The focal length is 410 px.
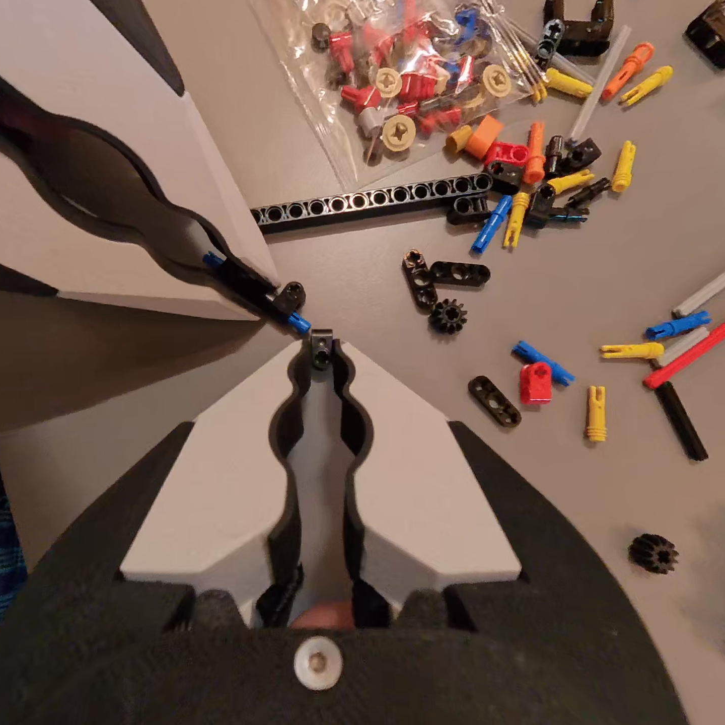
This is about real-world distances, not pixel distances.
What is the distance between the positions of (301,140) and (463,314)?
95 millimetres

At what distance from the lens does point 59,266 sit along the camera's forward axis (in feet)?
0.331

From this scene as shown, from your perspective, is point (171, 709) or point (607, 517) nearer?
point (171, 709)

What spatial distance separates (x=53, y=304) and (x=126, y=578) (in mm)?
132

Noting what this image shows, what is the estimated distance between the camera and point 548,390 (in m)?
0.156

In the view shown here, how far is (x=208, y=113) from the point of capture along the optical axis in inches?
6.42

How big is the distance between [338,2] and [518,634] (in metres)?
0.219

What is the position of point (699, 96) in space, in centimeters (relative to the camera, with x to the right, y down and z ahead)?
(13.7, -10.9, 18.9)

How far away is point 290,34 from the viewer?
0.171 meters

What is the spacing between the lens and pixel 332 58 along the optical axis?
17.0 centimetres

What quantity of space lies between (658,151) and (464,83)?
8.5 centimetres

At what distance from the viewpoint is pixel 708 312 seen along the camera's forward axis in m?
0.176

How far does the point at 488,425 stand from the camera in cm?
15.9

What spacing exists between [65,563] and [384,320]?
0.411ft

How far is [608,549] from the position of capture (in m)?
0.158

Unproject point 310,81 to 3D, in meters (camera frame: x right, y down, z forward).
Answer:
(-0.023, -0.113, 0.169)

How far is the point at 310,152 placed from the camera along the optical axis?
0.166m

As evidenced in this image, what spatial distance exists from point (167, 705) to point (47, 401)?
5.50 inches

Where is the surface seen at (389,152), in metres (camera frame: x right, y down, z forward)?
(0.009, -0.083, 0.169)
